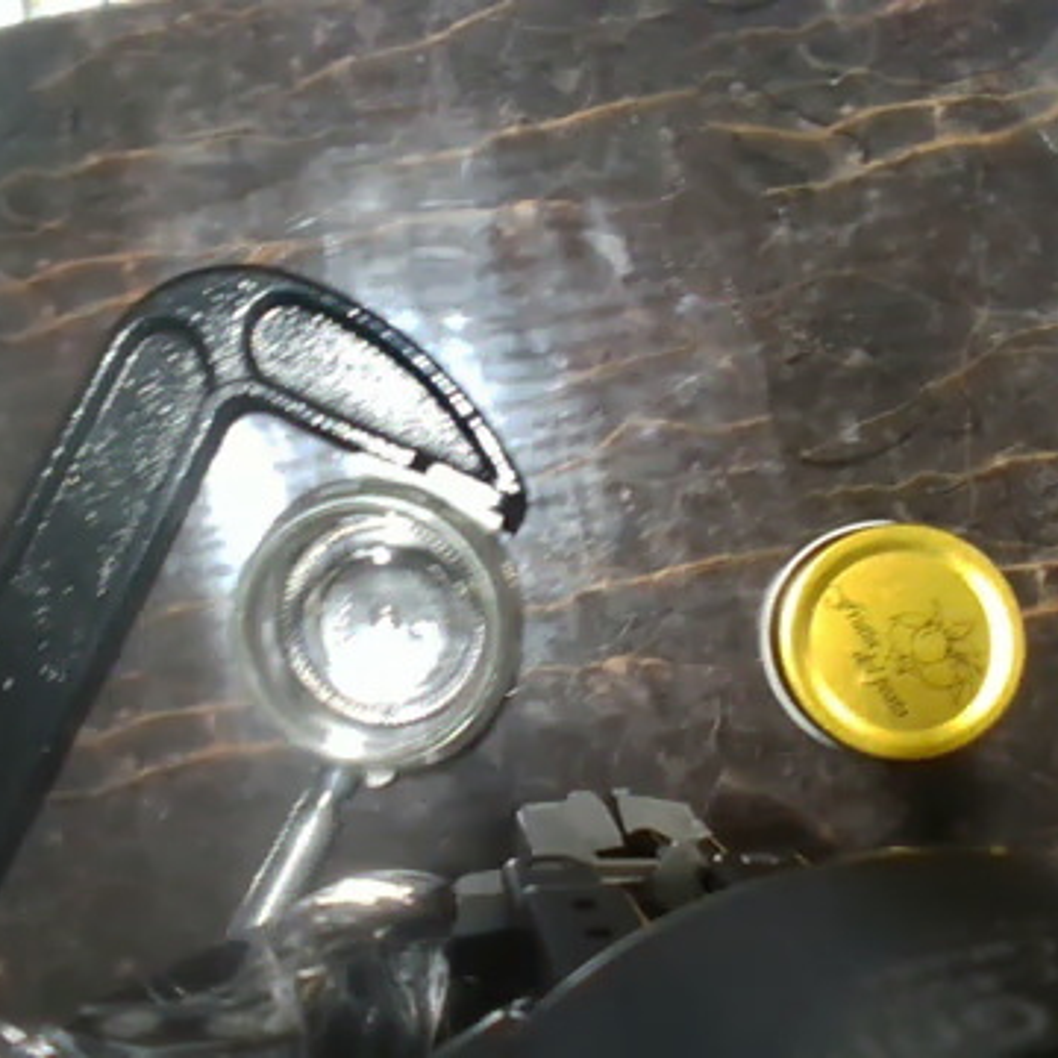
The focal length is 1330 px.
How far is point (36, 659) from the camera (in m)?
0.414
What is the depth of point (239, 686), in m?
0.415
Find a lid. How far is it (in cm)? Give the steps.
Pixel: (900, 648)
Endpoints: (781, 666), (1017, 619)
Size in pixels = √((1017 − 781)² + (666 − 619)²) = 241 px
Real size ≈ 6.8 cm
Depth = focal length × real size / size in pixels = 1330 × 6.8 / 241 = 37.5 cm
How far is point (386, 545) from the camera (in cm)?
41.4
